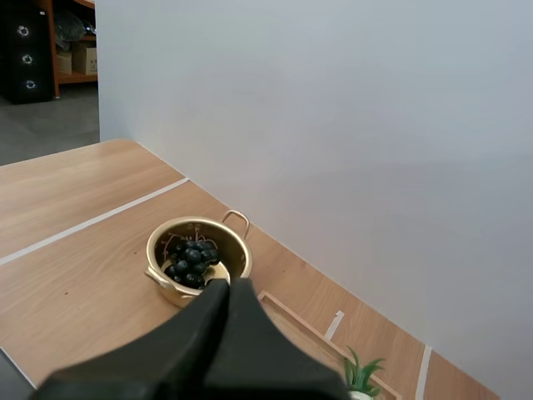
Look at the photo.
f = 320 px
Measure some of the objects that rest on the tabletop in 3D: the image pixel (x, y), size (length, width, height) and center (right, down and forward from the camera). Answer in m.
- gold metal pot: [235, 254]; [0.165, 0.157, 0.088]; [-0.110, 0.102, 0.527] m

